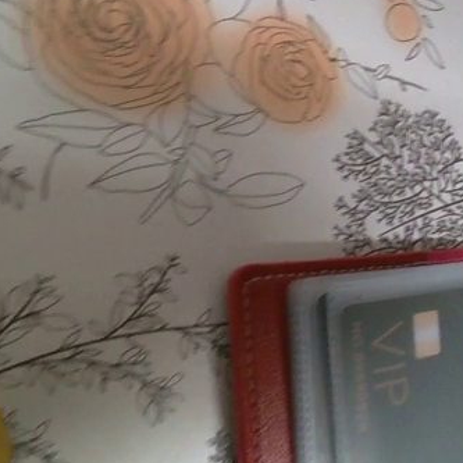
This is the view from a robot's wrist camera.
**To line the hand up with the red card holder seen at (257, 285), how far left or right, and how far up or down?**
0.003 m to the left / 0.009 m up

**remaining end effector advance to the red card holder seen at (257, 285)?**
0.032 m

